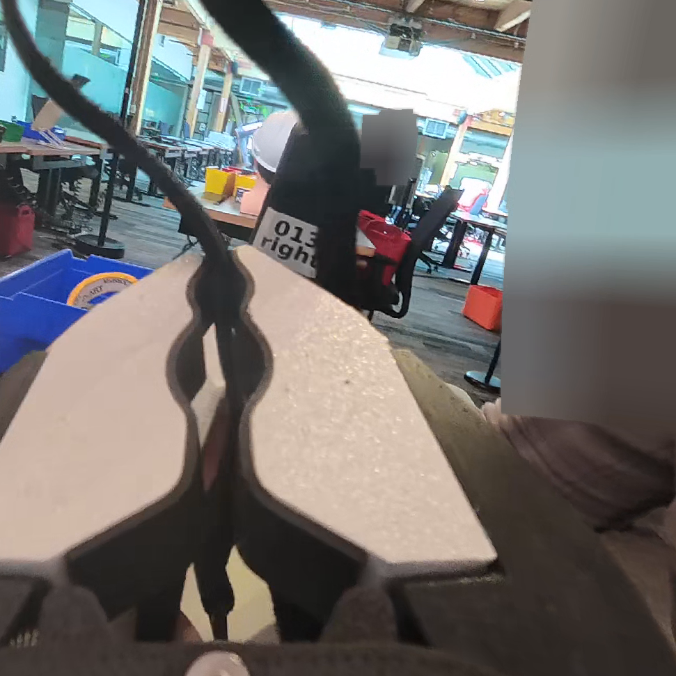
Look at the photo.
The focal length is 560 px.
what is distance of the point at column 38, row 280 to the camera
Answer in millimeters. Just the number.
620
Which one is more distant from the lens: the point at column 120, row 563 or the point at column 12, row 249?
point at column 12, row 249
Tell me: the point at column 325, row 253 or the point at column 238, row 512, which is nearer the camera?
point at column 238, row 512
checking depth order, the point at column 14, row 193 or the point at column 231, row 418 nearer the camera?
point at column 231, row 418
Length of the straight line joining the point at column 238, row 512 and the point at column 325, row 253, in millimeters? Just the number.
188
